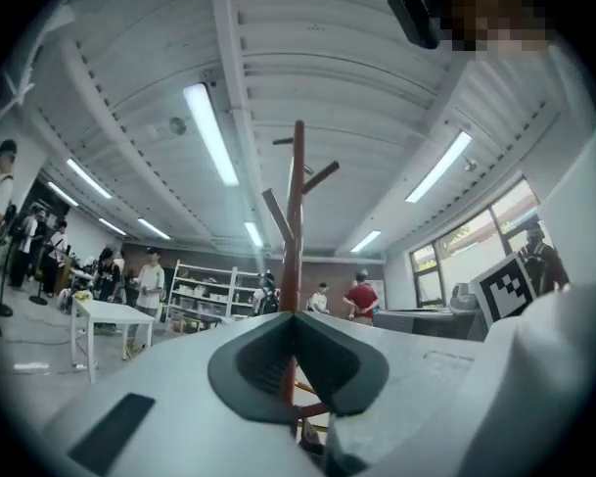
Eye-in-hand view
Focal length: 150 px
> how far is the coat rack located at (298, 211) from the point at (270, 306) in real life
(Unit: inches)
~81.1 inches
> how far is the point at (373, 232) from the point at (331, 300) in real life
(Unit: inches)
~97.4 inches
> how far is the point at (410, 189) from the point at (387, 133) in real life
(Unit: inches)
~48.7 inches
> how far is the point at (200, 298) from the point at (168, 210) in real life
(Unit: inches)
~98.8 inches
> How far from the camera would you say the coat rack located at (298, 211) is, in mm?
~272 millimetres
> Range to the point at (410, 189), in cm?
~210.3 centimetres
